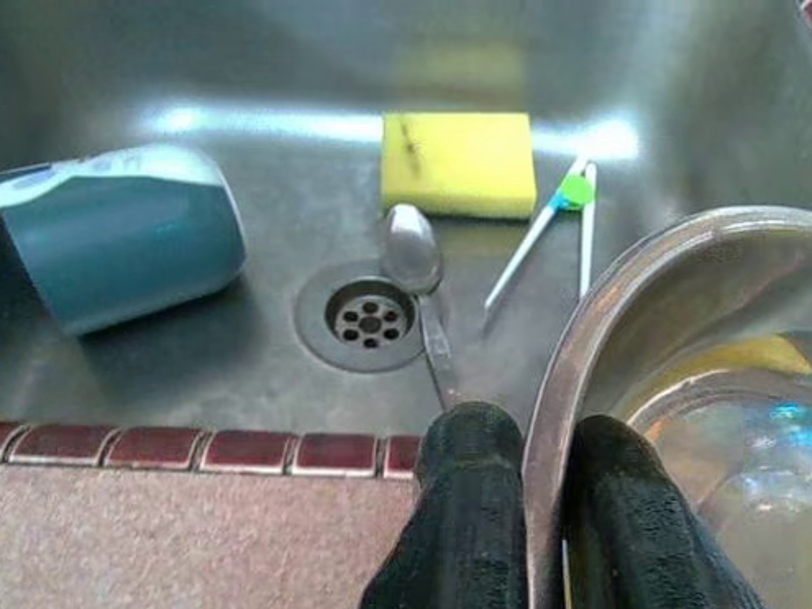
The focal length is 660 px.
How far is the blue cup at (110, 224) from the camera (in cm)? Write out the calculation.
Real size ≈ 7.4 cm
Opposite edges: (91, 157), (137, 317)
Size in pixels = sqrt((137 - 91)^2 + (317 - 157)^2) = 166 px
Depth = focal length * real size / size in pixels = 660 * 7.4 / 166 = 29.4 cm
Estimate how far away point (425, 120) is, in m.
0.408
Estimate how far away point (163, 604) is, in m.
0.131
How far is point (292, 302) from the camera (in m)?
0.367
